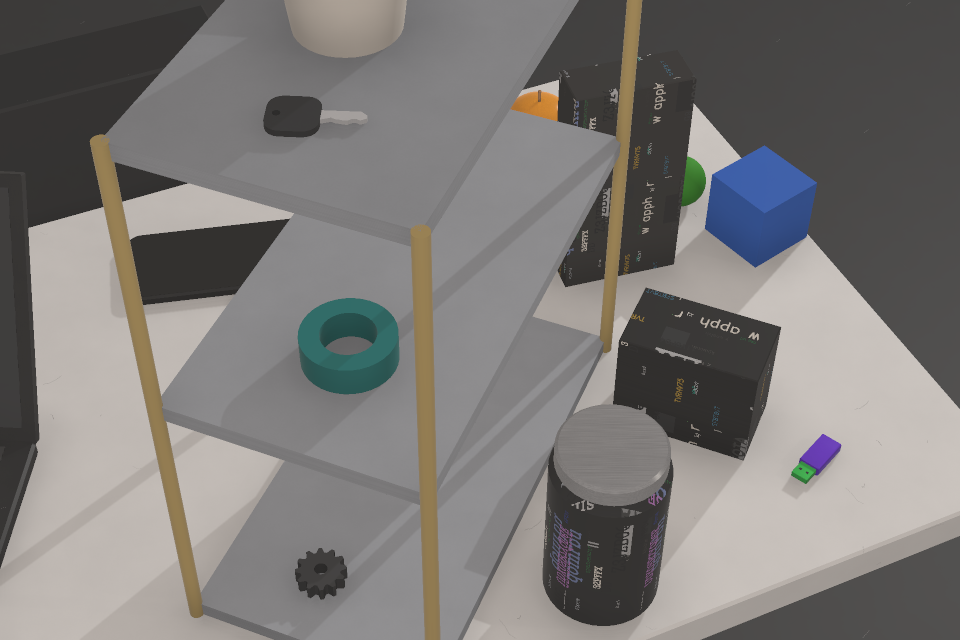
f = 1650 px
| depth to the phone @ (x=200, y=260) | 124 centimeters |
| the jar @ (x=606, y=514) ↔ the key @ (x=303, y=116) distance | 31 centimeters |
| camera-to-jar @ (x=606, y=514) distance | 94 centimeters |
| farther from lens, the spot at (x=338, y=481) or the key @ (x=303, y=116) | the spot at (x=338, y=481) |
| the spot at (x=65, y=609) to the gear @ (x=317, y=580) dist | 16 centimeters |
